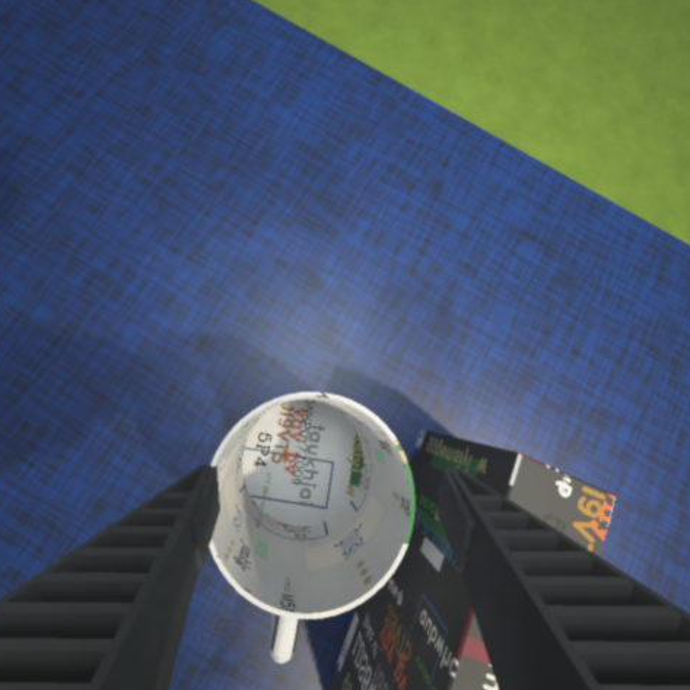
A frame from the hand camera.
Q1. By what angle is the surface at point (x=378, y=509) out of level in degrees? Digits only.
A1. 89

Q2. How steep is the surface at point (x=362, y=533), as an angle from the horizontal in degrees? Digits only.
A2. 89

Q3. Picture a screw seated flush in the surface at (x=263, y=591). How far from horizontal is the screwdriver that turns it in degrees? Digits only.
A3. 1

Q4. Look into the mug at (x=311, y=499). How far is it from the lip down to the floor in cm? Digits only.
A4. 9.6

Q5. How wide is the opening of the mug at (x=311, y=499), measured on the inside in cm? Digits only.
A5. 7.9

